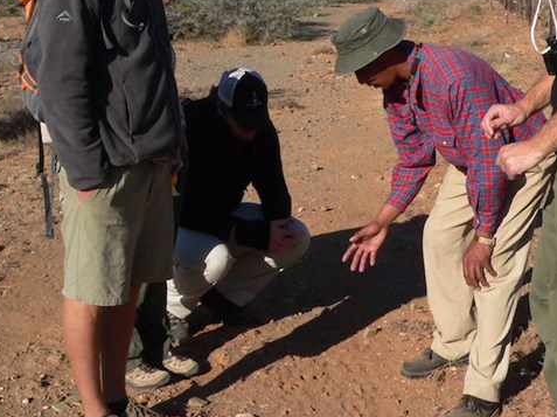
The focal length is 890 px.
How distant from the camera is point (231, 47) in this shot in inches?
712

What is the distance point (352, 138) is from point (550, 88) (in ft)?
17.0

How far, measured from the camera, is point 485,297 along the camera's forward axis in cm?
320

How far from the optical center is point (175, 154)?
9.86 ft

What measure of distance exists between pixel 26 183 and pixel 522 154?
513 cm

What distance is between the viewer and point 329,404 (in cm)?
354

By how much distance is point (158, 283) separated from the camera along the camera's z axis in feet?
11.5

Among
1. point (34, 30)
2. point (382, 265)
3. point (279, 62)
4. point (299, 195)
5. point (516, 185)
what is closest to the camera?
point (34, 30)

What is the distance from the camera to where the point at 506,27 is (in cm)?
1946

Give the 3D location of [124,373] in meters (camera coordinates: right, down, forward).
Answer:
(-0.53, 0.57, 3.15)

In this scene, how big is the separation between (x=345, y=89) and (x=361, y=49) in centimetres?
812

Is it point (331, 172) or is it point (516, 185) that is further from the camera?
point (331, 172)

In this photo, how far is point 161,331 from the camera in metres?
3.67

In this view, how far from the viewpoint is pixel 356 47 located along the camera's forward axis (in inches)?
115

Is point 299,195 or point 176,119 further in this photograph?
point 299,195

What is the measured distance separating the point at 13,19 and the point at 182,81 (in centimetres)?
1331

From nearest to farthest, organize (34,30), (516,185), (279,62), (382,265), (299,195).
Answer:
(34,30) < (516,185) < (382,265) < (299,195) < (279,62)

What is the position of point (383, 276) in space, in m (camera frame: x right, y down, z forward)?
(0.56, 0.36, 4.75)

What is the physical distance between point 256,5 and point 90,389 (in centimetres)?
1680

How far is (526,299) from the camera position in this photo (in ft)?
14.3

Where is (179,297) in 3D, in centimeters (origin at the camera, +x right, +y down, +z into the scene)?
(-43, 38, 391)

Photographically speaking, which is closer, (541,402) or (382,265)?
(541,402)

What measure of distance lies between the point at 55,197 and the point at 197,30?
13144 millimetres
